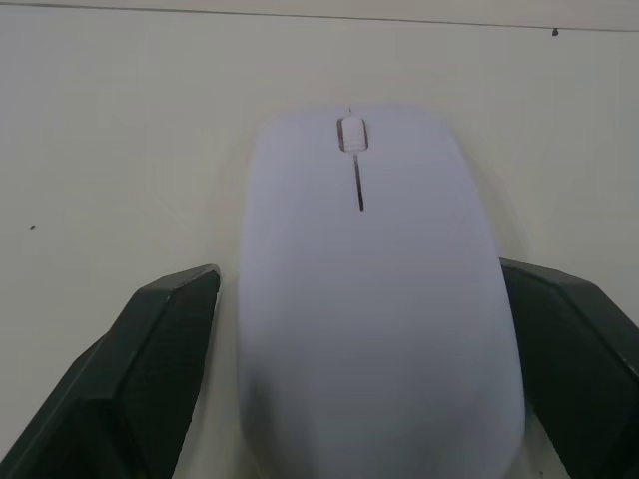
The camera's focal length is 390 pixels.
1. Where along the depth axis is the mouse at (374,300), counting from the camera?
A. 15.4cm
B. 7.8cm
B. 7.8cm
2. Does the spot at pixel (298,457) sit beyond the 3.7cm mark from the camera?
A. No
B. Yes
B. Yes
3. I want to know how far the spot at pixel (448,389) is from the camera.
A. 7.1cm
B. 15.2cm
A. 7.1cm
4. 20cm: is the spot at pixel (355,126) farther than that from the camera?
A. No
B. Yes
A. No
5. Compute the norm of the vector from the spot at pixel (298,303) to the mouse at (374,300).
1.5cm
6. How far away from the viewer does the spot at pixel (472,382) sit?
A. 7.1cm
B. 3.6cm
A. 7.1cm
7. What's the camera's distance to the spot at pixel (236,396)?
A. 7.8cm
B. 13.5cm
A. 7.8cm
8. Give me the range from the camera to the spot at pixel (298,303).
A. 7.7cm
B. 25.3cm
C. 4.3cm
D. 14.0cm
A. 7.7cm
